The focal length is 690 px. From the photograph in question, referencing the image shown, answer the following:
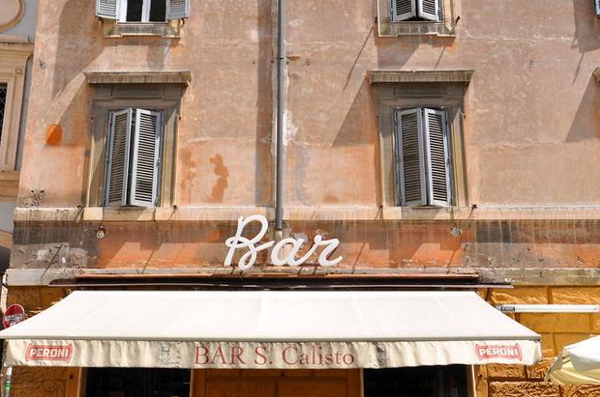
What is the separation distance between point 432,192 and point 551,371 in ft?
10.0

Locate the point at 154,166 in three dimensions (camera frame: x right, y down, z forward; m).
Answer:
(-2.13, -0.47, 10.01)

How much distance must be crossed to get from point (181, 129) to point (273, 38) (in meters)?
2.02

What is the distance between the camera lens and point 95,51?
1055 centimetres

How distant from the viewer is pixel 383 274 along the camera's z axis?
9.48 meters

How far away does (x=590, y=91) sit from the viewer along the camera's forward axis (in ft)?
34.1

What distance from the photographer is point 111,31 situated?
10.6 meters

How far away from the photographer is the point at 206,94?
10.4m

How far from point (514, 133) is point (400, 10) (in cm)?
260

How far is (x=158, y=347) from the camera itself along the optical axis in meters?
7.84

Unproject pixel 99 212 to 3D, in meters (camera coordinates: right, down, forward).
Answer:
(-2.89, 0.21, 9.83)

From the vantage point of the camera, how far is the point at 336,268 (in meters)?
9.68

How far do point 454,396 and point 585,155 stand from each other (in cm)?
401

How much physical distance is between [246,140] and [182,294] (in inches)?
98.7

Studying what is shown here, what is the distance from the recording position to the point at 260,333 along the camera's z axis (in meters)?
7.90

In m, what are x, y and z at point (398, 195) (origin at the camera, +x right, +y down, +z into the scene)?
(1.43, -0.04, 9.98)

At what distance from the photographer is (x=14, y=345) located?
7962 mm

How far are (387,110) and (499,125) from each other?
5.54 feet
